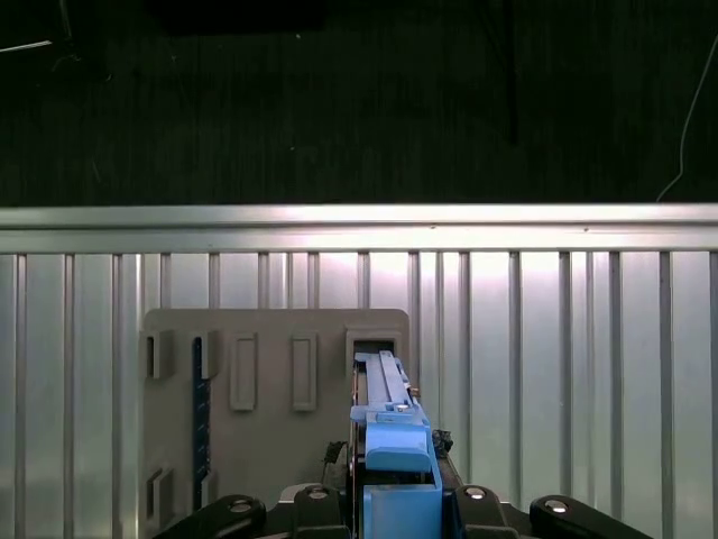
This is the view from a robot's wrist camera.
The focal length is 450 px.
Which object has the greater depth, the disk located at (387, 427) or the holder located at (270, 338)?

I think the holder.

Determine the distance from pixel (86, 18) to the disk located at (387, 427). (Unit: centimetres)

approx 147.4 cm

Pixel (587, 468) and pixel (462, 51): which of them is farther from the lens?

Pixel (462, 51) is further.

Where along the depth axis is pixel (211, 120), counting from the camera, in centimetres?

117.5 cm, roughly.

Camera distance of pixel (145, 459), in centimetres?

Its depth is about 34.5 cm.

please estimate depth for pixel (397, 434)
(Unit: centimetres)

Approximately 13.2 cm.

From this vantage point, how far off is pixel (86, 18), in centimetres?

Estimated at 117.9 cm.

